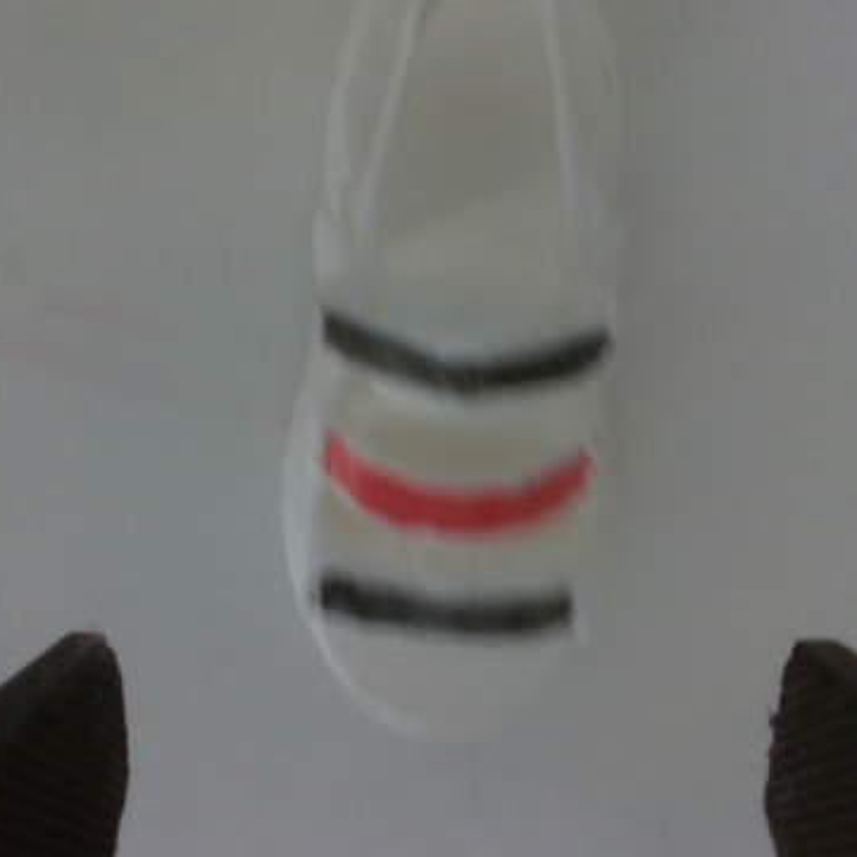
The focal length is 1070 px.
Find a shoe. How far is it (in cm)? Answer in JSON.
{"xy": [491, 144], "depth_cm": 18.4}
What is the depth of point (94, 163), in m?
0.19
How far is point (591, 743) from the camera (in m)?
0.20
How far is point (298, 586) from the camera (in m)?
0.20
